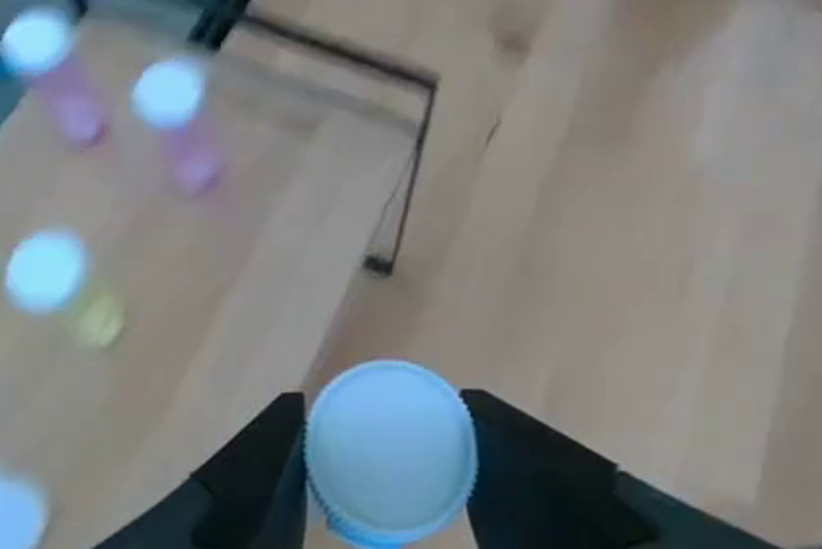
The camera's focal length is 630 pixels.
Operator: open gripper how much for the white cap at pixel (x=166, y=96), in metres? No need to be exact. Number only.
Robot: 0.03
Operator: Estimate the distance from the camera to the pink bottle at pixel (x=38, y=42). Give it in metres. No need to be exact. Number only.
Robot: 0.26
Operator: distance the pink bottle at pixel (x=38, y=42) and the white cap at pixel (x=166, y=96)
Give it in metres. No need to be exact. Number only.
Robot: 0.06
